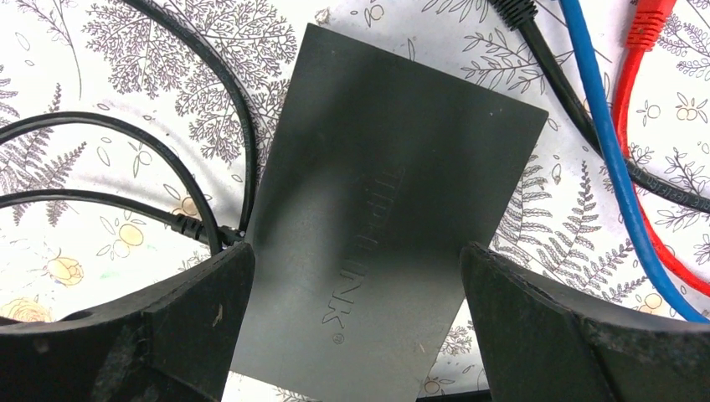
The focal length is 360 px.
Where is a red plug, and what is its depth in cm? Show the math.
Position in the image: (651, 20)
Edges: (634, 18), (662, 28)
Span in the image = sqrt((662 - 634)**2 + (28 - 18)**2) = 30 px
Actual span ~ 1.1 cm
Depth = focal length * actual span / span in the image = 360 * 1.1 / 30 = 13.2 cm
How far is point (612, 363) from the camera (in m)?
0.061
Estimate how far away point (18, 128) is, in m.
0.170
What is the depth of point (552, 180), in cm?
17.1
